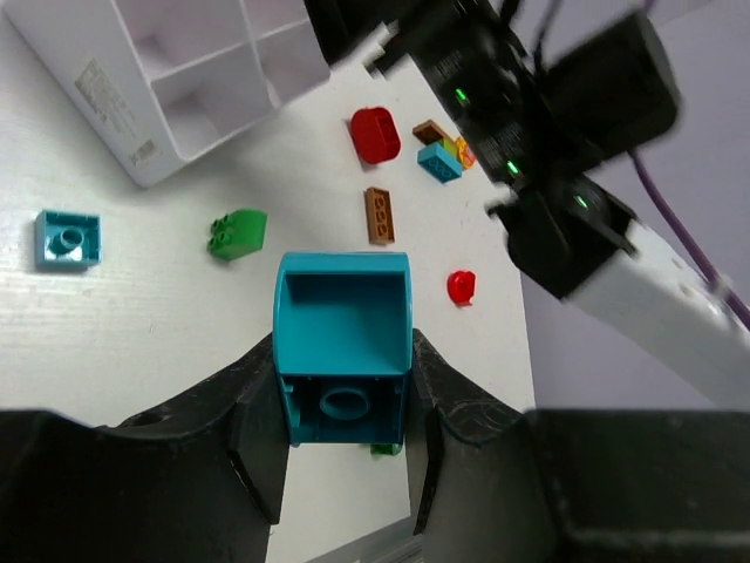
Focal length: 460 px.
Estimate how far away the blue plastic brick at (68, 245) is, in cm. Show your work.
True span: about 3.5 cm
Endpoints: (68, 214), (68, 269)
Span in pixels = 269 - 214 = 55 px
Depth = focal length * true span / span in pixels = 460 * 3.5 / 55 = 29.3 cm
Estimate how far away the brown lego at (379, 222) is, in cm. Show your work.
True span: about 6.8 cm
Endpoints: (376, 188), (382, 244)
Span in pixels = sqrt((382 - 376)^2 + (244 - 188)^2) = 56 px
Depth = focal length * true span / span in pixels = 460 * 6.8 / 56 = 55.9 cm
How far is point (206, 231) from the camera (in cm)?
38.0
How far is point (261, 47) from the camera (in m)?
0.355
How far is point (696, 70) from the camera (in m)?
0.715
